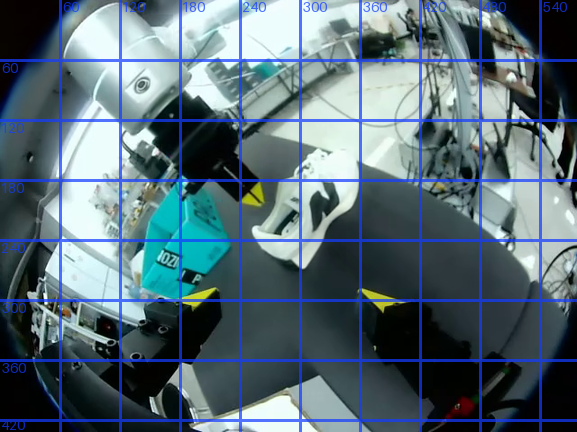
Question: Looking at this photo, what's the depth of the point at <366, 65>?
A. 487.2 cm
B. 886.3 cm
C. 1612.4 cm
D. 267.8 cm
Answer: D

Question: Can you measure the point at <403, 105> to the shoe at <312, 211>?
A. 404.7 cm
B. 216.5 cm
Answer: B

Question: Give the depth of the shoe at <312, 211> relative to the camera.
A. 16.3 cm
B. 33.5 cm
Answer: B

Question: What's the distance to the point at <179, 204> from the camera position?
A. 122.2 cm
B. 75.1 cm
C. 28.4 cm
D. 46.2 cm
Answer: B

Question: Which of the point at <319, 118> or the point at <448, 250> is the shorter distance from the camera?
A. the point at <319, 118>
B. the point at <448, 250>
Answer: B

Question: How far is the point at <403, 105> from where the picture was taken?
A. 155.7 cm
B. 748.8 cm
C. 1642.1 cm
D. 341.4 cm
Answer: A

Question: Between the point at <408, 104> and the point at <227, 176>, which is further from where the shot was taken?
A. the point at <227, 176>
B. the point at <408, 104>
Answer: B

